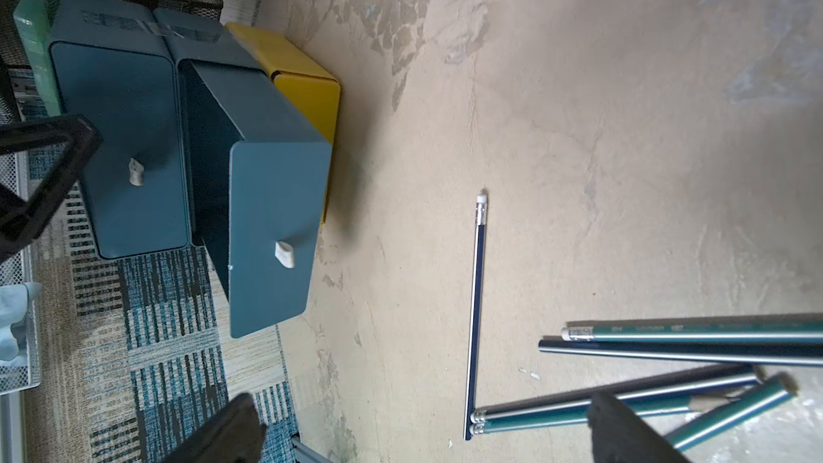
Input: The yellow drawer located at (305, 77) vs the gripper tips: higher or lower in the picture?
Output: higher
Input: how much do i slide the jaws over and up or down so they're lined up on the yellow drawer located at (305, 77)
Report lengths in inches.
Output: 4.9 left; 2.1 up
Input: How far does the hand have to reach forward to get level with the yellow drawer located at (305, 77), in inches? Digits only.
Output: 12.4
